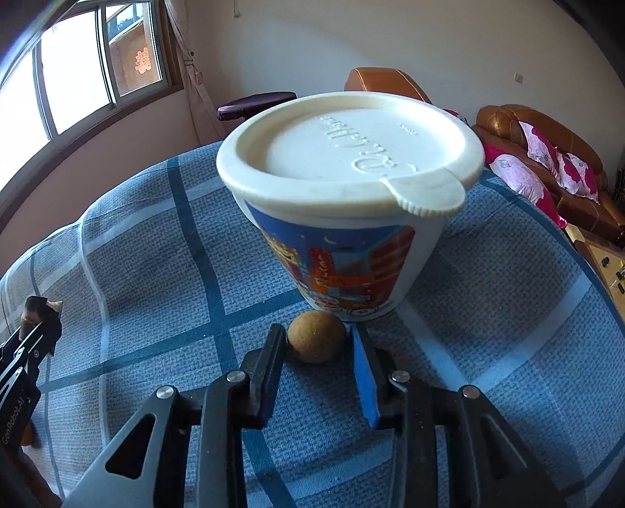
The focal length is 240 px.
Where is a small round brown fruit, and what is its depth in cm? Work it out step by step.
Pixel: (315, 334)
Opposite edges: (288, 336), (345, 336)
Apparent size = 345 - 288 = 57 px
Actual size: about 2.7 cm
Depth = focal length * actual size / apparent size = 240 * 2.7 / 57 = 11.4 cm
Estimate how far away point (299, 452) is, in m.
0.088
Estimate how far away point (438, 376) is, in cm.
10.4
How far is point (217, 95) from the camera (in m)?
1.660
